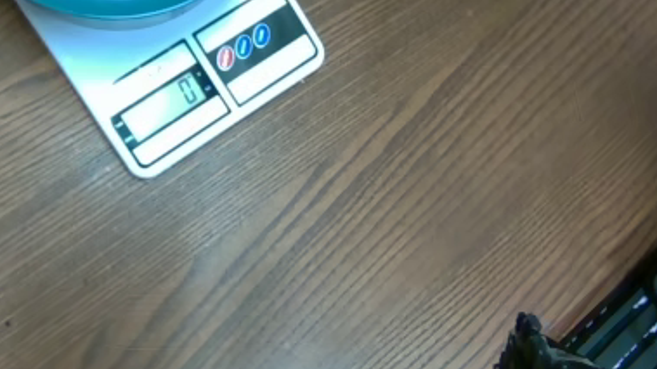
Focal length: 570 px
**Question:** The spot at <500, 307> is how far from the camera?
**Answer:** 42.2 cm or so.

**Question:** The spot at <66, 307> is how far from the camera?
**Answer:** 32.9 cm or so.

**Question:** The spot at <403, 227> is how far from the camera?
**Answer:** 40.4 cm or so.

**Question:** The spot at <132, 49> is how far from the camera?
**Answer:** 33.2 cm or so.

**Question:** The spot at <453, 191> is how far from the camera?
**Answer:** 41.8 cm or so.

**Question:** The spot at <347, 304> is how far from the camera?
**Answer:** 38.7 cm or so.

